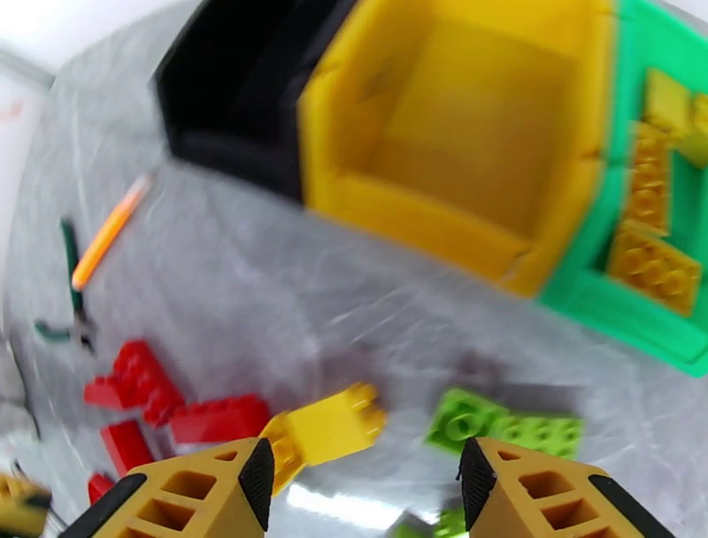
[request] The yellow lego seen at (332, 429) — how far ahead of the fingertips along the approach axis?
[reply] Approximately 6.4 cm.
[request] Are you pointing at the yellow lego seen at (332, 429) closely enough that the miss is under 4 cm? Answer yes or no.
[reply] No.
